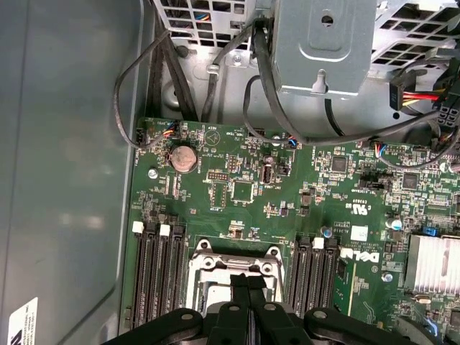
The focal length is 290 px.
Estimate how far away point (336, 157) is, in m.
0.226
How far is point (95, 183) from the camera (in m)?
0.172
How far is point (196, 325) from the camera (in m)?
0.099
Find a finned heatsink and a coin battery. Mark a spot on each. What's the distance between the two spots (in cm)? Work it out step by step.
Finned heatsink: at (433, 264), depth: about 21.5 cm
Coin battery: at (182, 157), depth: about 22.0 cm
Offset across the image: about 20.9 cm
Depth offset = 22.0 - 21.5 = 0.5 cm
Total distance = sqrt(offset across the image^2 + depth offset^2) = sqrt(20.9^2 + 0.5^2) = 20.9 cm
